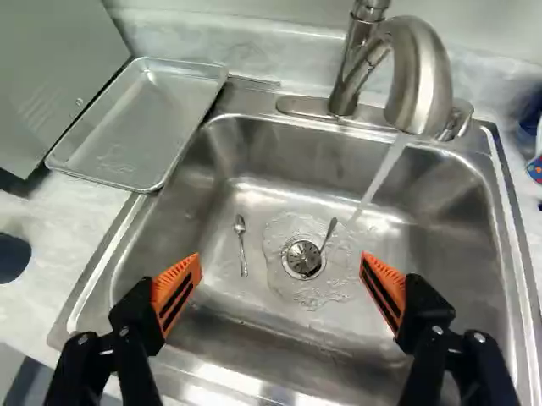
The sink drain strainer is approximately 11 cm in width.
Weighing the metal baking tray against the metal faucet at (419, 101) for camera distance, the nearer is the metal faucet.
